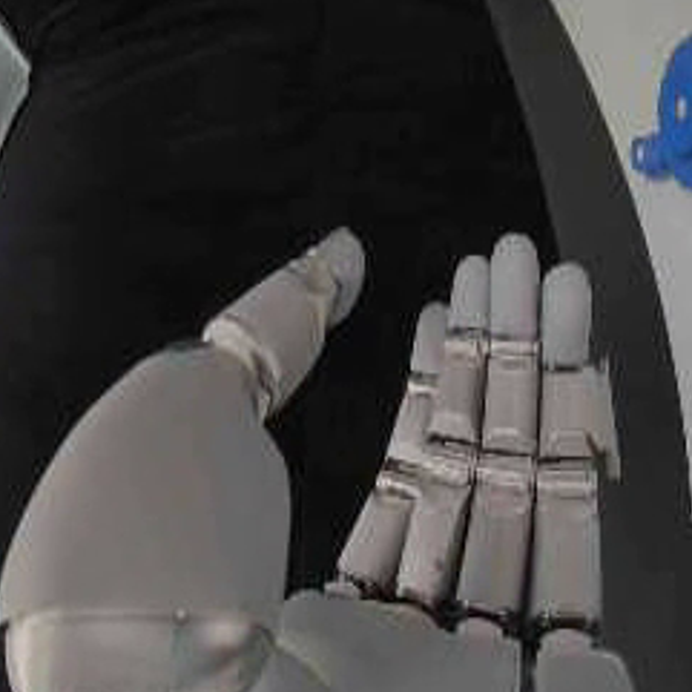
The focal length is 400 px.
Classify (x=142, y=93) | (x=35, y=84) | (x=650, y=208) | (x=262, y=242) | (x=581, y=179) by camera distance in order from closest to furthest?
1. (x=650, y=208)
2. (x=581, y=179)
3. (x=262, y=242)
4. (x=142, y=93)
5. (x=35, y=84)

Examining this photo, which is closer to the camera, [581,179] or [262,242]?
[581,179]

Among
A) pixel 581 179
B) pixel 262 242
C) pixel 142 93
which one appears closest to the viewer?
pixel 581 179

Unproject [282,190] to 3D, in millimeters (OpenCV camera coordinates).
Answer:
(-120, -243, 731)

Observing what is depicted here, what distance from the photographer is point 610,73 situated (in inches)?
8.67

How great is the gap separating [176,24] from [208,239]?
32.54 inches

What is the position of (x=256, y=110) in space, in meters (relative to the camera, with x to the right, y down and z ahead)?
(-0.199, -0.438, 0.828)

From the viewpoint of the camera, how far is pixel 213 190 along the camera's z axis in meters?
0.780

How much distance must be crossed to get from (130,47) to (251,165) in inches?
33.93

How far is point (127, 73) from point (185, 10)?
0.266m

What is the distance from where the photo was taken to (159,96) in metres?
0.960

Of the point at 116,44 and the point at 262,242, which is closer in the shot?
the point at 262,242

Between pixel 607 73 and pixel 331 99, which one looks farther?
pixel 331 99

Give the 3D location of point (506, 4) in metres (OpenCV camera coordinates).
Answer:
(0.219, -0.363, 0.425)

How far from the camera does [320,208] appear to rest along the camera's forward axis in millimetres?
692

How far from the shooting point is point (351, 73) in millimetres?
781

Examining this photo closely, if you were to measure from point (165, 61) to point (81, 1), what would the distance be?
2.301 feet

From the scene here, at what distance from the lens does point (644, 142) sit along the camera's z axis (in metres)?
0.174

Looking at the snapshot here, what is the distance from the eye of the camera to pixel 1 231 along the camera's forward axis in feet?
3.239

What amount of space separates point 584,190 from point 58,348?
3.248ft

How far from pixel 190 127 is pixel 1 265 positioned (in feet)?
2.429

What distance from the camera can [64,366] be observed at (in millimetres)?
731

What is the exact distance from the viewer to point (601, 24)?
0.216 metres
